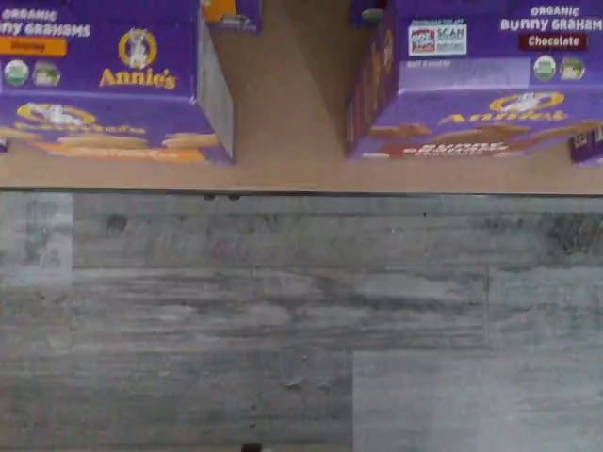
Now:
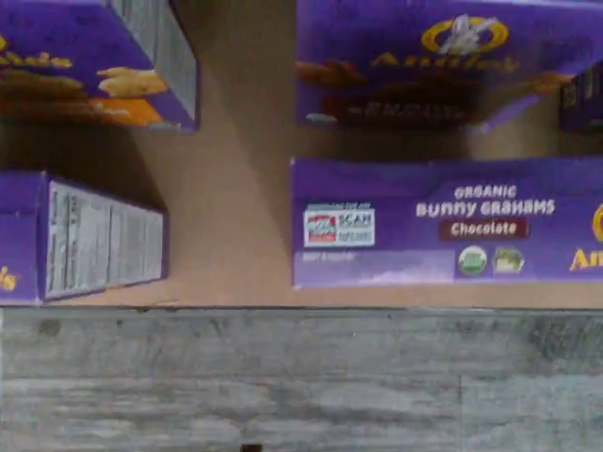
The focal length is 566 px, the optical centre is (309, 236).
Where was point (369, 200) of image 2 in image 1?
[463, 16]
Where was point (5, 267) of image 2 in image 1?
[166, 70]
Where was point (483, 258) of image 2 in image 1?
[553, 66]
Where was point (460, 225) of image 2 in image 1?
[535, 37]
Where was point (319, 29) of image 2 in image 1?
out of view
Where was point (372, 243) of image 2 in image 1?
[465, 52]
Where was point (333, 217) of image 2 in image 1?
[432, 31]
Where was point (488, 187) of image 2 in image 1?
[557, 7]
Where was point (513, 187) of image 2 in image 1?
[577, 8]
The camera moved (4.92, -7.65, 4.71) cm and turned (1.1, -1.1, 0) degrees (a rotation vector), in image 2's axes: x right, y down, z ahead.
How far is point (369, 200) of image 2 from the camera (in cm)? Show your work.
Match in image 1: (463, 16)
Lens distortion: small
Corrected for the turn = (463, 16) rotated by (-1.1, 1.1, 0) degrees = (474, 27)
Parallax in y = 27 - 200 = -173 px
Pixels from centre = 27 - 236 = -209 px
Depth = (focal length * move down - pixels from centre * move ahead) / parallax = (566 * (-7.65) - (-209) * 4.71) / (-173) = (-4329.9 - (-984.39)) / (-173) = -3345.51 / (-173) = 19.3 cm
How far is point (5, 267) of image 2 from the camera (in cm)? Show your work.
Match in image 1: (166, 70)
Lens distortion: small
Corrected for the turn = (166, 70) rotated by (-1.1, 1.1, 0) degrees = (178, 82)
Parallax in y = 82 - 267 = -185 px
Pixels from centre = 82 - 236 = -154 px
Depth = (focal length * move down - pixels from centre * move ahead) / parallax = (566 * (-7.65) - (-154) * 4.71) / (-185) = (-4329.9 - (-725.34)) / (-185) = -3604.56 / (-185) = 19.5 cm
